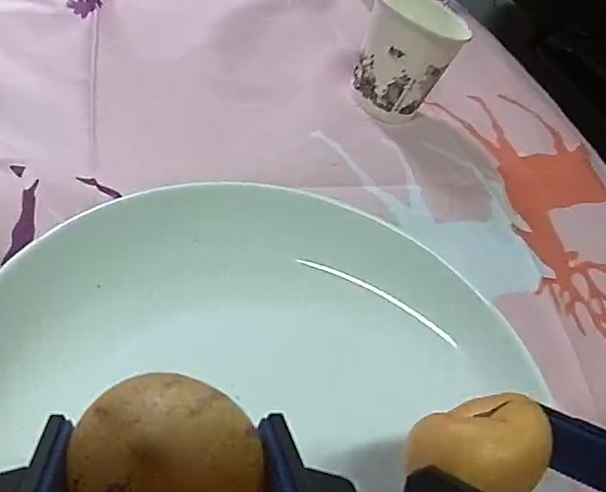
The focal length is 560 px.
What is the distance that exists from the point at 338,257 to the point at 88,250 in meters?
0.115

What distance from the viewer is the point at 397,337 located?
25.8cm

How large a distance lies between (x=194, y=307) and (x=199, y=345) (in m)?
0.017

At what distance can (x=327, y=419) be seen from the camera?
22.2cm

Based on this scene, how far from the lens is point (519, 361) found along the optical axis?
24.5cm

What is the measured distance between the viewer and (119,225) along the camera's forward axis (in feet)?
0.726

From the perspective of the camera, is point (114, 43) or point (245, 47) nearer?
point (114, 43)

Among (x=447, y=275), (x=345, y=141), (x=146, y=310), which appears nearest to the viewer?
(x=146, y=310)

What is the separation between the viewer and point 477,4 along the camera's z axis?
121.6cm

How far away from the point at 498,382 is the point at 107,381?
0.174m

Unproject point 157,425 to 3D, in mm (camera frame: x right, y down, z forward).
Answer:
(-27, 34, 99)

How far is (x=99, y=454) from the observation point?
0.095 m

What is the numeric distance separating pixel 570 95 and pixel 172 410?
1.162 metres

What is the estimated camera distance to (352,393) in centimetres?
23.4

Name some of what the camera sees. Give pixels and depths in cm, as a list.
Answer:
- round brown pear [166,468]: 9.6 cm
- empty white plate [219,274]: 24.2 cm
- paper cup [409,52]: 35.1 cm

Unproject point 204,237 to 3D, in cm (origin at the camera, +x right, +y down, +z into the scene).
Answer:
(-4.3, -0.4, 24.3)

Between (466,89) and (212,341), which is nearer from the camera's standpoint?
(212,341)

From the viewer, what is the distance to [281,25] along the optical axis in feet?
1.445
